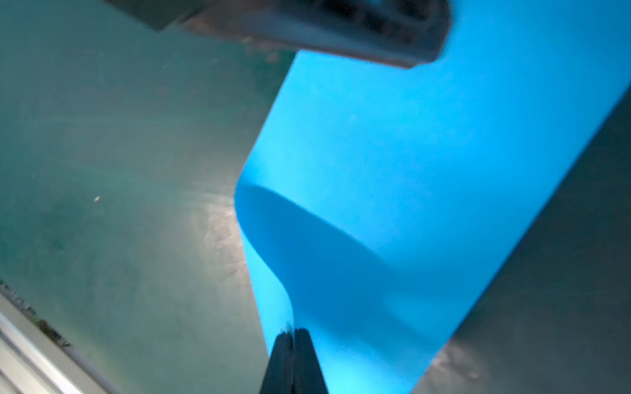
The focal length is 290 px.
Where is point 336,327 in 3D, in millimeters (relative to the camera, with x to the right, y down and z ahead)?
(8, 52, 127)

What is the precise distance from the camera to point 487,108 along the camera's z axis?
10.3 centimetres

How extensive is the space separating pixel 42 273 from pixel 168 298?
102mm

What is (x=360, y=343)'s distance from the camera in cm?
12.5

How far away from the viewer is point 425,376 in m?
0.12

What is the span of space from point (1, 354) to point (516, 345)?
1.046 feet

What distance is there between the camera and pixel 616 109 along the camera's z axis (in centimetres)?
9.8

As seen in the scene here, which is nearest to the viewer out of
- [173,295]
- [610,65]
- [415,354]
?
[610,65]

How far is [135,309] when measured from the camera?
0.504 feet

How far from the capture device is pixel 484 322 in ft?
0.38

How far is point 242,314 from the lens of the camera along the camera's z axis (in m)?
0.14

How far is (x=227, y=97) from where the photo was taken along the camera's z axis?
0.12 metres

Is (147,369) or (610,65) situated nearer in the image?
(610,65)

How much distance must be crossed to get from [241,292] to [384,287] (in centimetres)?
6.6

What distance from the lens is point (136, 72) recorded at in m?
0.13

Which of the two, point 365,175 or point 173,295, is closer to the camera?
point 365,175

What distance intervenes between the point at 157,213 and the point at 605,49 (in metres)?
0.18

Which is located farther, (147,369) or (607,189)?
(147,369)

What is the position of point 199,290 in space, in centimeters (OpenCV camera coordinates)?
(-6.0, 4.5, 14.2)

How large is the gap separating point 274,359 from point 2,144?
22.4 cm

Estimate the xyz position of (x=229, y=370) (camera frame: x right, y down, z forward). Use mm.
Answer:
(-45, 83, 144)

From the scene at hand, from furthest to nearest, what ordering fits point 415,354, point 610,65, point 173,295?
1. point 173,295
2. point 415,354
3. point 610,65

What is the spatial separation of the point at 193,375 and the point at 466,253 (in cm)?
14.5
